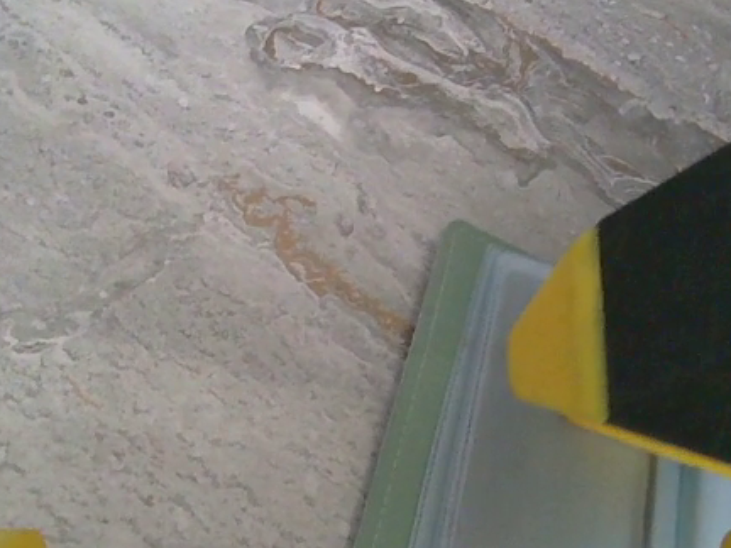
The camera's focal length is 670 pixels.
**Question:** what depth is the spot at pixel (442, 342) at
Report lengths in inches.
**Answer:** 7.3 inches

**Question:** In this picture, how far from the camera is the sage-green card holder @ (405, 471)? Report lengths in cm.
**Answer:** 16.6 centimeters

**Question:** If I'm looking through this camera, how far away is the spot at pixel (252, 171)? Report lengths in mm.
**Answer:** 193 millimeters

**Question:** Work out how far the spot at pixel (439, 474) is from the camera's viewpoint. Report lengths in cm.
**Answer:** 16.8 centimeters

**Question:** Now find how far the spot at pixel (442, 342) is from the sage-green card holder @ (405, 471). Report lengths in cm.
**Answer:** 3.8 centimeters

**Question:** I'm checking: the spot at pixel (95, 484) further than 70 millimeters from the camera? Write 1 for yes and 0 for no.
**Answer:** 1

